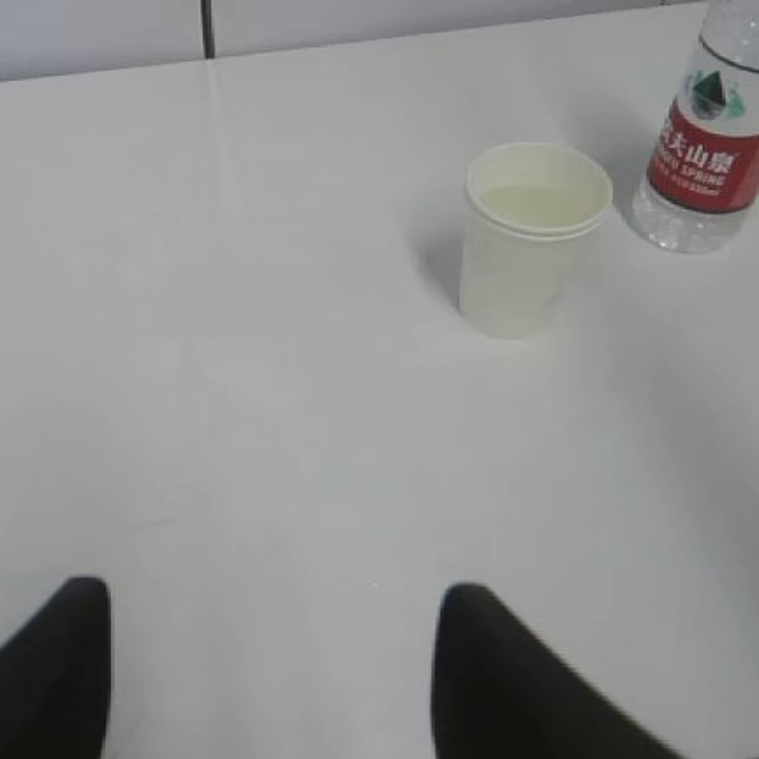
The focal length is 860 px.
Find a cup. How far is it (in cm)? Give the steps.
Location: (529, 238)
Edge pixels: (471, 323), (560, 146)
Size in pixels = √((560 - 471)² + (323 - 146)²) = 198 px
Real size ≈ 9.9 cm
Depth = focal length · real size / size in pixels = 860 · 9.9 / 198 = 43.0 cm
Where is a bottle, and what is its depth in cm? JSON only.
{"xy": [728, 132], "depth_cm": 45.6}
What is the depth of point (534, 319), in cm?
46.3
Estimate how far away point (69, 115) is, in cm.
61.5
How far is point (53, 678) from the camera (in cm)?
9.1
